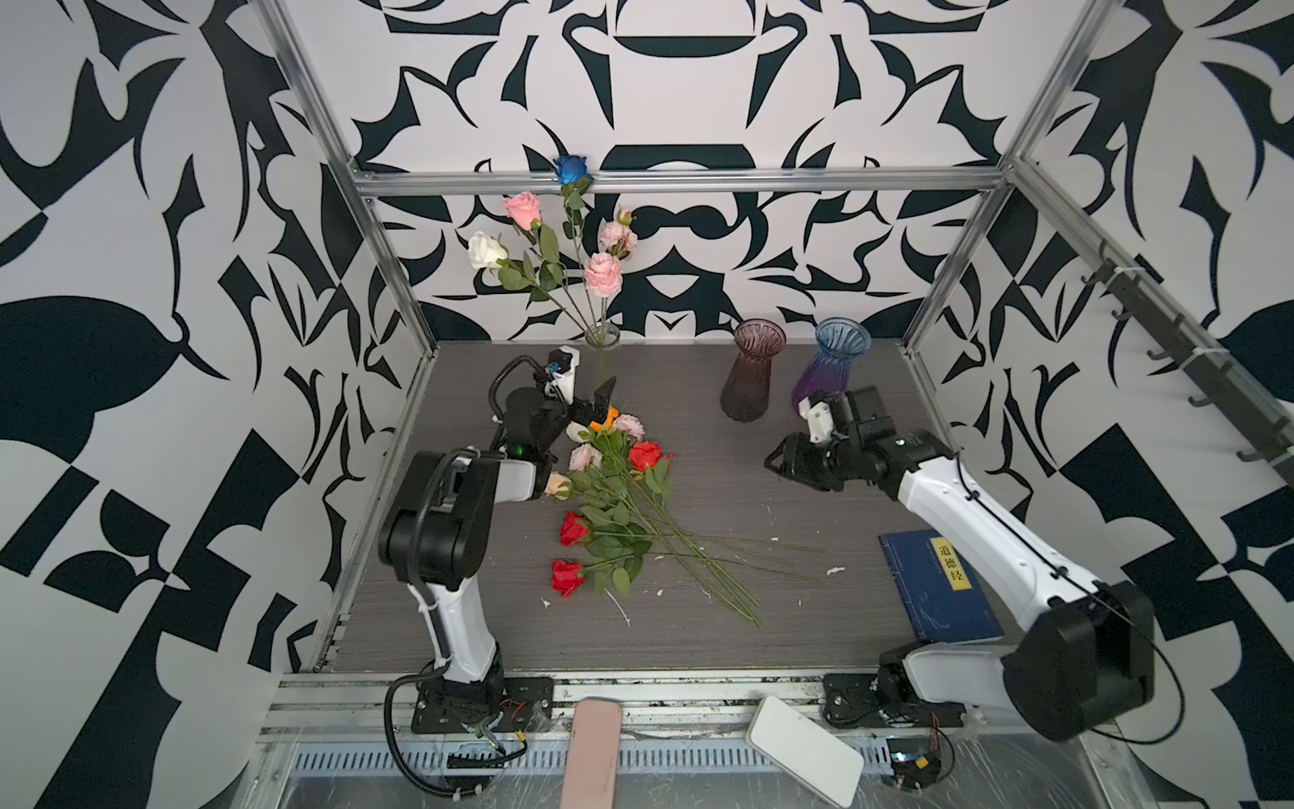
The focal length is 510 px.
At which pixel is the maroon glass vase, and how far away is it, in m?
(749, 378), 1.013 m
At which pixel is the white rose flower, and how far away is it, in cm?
(485, 251), 76.6 cm
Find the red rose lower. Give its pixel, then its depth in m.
(566, 576), 0.838 m
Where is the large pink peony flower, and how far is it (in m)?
(602, 272), 0.881 m
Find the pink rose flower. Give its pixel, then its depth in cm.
(526, 208), 84.2 cm
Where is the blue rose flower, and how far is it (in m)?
(573, 171), 0.884 m
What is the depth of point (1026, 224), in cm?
89.2
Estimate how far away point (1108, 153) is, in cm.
76.3
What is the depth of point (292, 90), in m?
0.82
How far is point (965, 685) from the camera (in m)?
0.55
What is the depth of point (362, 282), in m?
1.05
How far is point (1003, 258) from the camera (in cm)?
98.5
